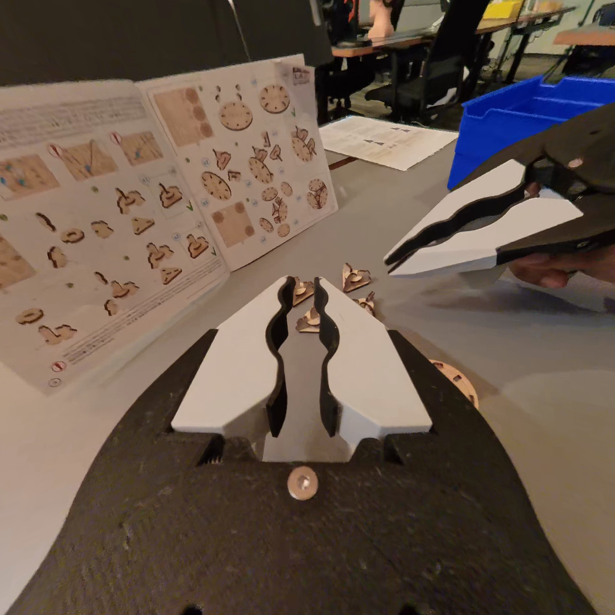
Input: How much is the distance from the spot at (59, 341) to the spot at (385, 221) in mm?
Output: about 350 mm
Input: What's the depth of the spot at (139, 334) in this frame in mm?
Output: about 226 mm
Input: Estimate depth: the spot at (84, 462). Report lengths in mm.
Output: about 173 mm
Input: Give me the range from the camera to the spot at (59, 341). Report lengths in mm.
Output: about 188 mm
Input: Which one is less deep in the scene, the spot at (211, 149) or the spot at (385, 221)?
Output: the spot at (211, 149)
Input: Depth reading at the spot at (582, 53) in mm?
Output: about 1103 mm
